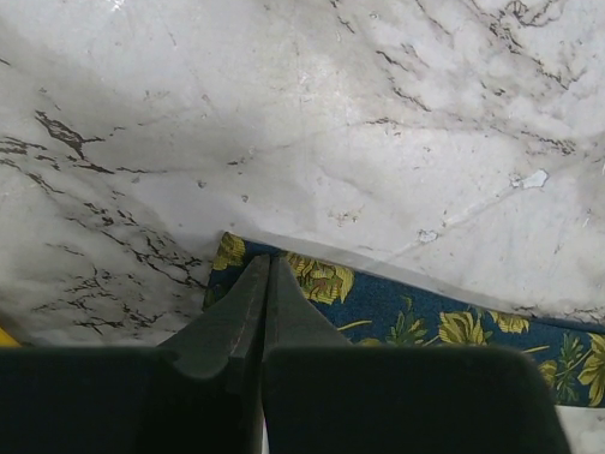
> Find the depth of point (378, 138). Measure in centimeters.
16.1 centimetres.
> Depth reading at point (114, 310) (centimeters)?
14.5 centimetres.
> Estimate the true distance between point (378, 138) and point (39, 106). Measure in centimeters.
10.4 centimetres.
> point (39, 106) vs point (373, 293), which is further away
Point (373, 293).
